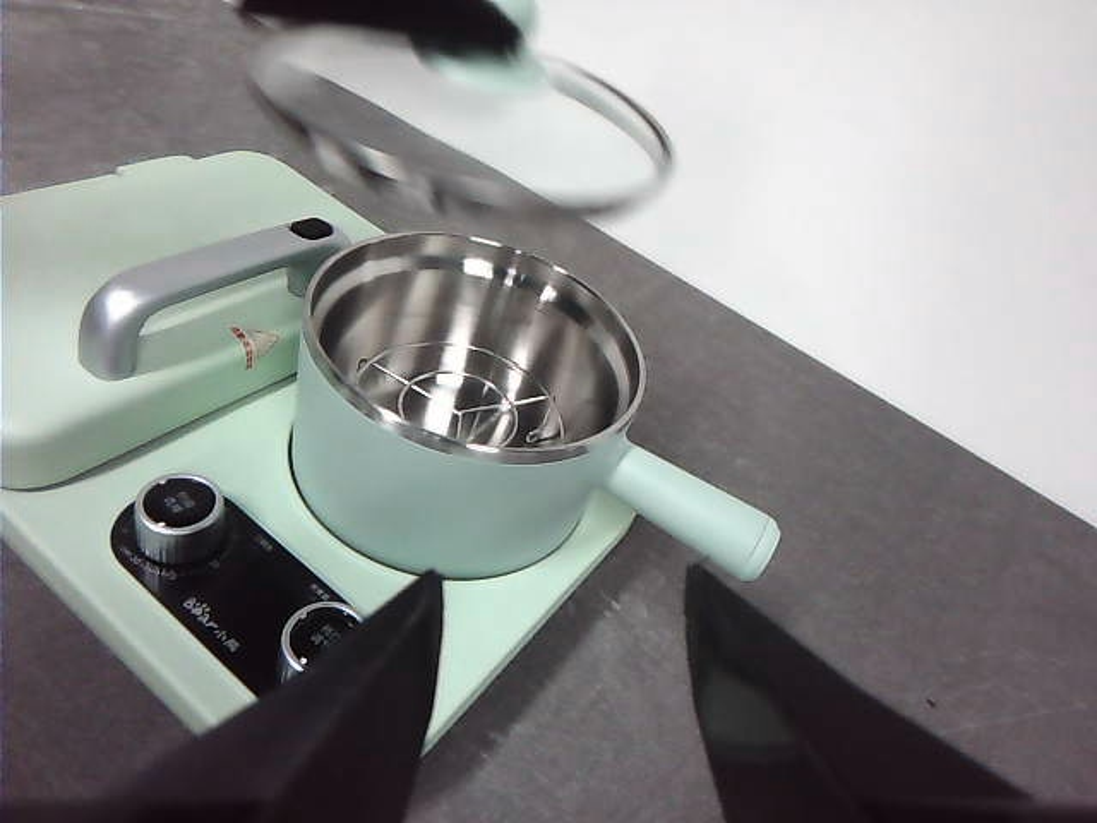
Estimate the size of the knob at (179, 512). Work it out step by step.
True span ≈ 3.6 cm
Edges: (179, 475), (179, 563)
Apparent span = 563 − 475 = 88 px
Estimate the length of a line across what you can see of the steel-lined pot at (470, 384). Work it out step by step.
True span ≈ 15.6 cm
Edges: (535, 560), (536, 258)
Apparent span = √((536 − 535)² + (560 − 258)²) = 302 px
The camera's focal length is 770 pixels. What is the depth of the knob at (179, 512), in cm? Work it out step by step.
Distance from the camera = focal length × true span ÷ apparent span = 770 × 3.6 ÷ 88 = 31.5 cm
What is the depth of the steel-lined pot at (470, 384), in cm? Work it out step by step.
Distance from the camera = focal length × true span ÷ apparent span = 770 × 15.6 ÷ 302 = 39.8 cm
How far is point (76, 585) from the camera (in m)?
0.298
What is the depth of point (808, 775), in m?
0.075
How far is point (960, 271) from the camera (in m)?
0.619
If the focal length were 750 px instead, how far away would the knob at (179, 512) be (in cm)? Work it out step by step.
Distance from the camera = focal length × true span ÷ apparent span = 750 × 3.6 ÷ 88 = 30.7 cm
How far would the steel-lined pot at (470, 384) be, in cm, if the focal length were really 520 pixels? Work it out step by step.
Distance from the camera = focal length × true span ÷ apparent span = 520 × 15.6 ÷ 302 = 26.9 cm
